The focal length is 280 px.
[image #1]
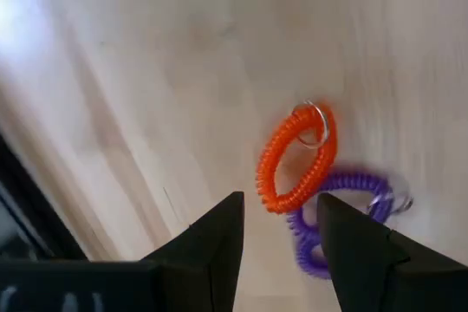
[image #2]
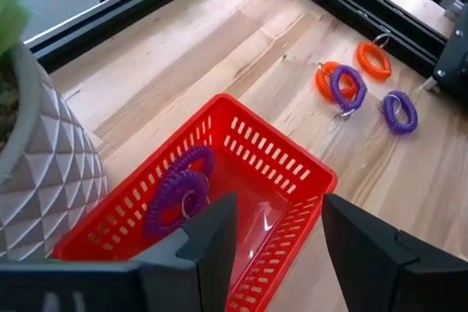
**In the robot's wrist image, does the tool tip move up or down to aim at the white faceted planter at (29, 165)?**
up

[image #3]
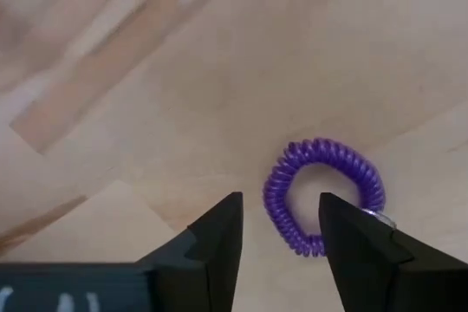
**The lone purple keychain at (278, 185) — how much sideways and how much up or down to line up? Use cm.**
left by 0.2 cm, then up by 0.3 cm

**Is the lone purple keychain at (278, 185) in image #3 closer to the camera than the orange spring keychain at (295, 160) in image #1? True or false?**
true

